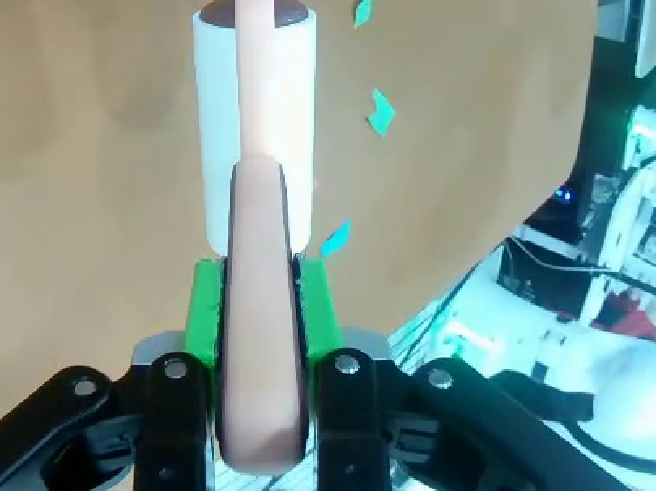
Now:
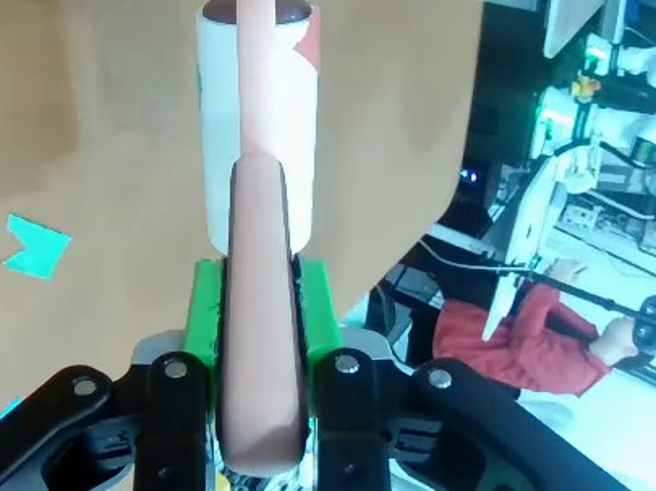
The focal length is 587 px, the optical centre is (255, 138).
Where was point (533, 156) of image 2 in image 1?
[624, 168]
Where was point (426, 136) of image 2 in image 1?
[558, 110]
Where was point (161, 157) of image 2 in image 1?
[437, 76]
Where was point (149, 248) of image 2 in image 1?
[425, 134]
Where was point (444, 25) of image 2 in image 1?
[572, 27]
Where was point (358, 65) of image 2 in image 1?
[526, 44]
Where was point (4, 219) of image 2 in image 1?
[373, 90]
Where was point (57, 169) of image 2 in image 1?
[398, 67]
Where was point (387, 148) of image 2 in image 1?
[537, 110]
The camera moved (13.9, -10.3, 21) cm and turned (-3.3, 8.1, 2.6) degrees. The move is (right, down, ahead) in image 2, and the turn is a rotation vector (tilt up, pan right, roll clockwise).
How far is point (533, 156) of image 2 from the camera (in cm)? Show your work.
In image 1: (624, 168)
Lens distortion: too large to triangulate
Estimated depth ~ 159.2 cm
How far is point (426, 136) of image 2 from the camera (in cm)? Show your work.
In image 1: (558, 110)
Lens distortion: too large to triangulate
Estimated depth ~ 61.8 cm
